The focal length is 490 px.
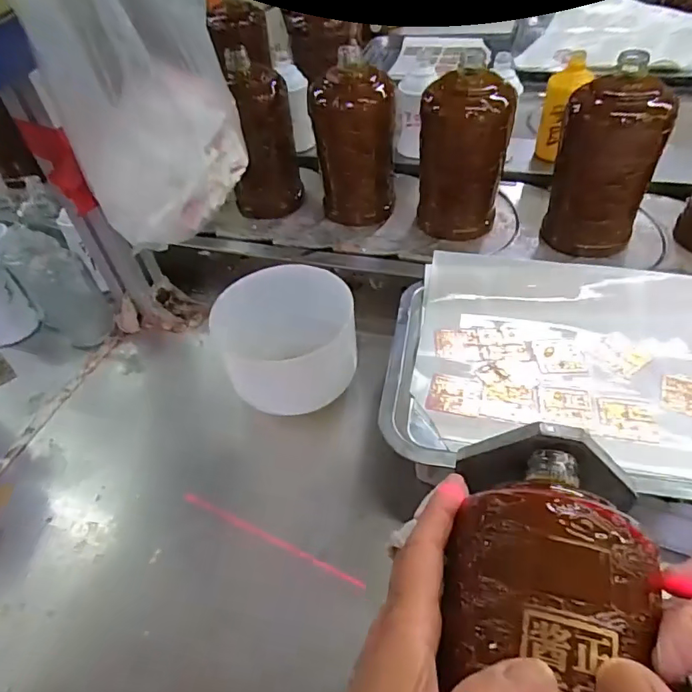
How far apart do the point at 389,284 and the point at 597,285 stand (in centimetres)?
20.1

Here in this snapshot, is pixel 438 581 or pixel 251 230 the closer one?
pixel 438 581

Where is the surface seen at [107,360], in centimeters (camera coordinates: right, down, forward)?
(-24.7, 1.5, 50.9)

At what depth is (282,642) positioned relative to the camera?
12.81 inches

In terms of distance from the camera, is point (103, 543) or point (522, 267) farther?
point (522, 267)

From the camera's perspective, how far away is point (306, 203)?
638 millimetres

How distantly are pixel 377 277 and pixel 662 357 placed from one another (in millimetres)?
272

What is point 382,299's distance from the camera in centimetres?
53.3

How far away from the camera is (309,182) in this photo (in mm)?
663

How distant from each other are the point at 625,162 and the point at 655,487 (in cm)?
30.4

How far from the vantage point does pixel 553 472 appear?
25.8cm

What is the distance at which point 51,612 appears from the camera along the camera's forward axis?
13.52 inches

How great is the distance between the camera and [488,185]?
52.1cm

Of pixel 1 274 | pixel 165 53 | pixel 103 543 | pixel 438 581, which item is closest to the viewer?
pixel 438 581

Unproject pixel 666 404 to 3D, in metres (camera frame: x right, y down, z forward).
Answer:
(0.240, 0.044, 0.367)

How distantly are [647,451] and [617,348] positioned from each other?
94 mm

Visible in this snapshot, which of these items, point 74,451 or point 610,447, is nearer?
point 610,447

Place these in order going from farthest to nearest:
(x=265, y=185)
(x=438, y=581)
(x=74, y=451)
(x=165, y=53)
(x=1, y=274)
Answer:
(x=265, y=185) → (x=1, y=274) → (x=74, y=451) → (x=165, y=53) → (x=438, y=581)

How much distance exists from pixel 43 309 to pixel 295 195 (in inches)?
12.60

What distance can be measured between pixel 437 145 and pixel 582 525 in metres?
0.414

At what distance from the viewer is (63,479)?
408 millimetres

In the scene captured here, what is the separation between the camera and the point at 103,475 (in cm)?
41.6

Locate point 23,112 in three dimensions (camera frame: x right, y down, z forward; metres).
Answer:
(-0.253, -0.183, 0.386)
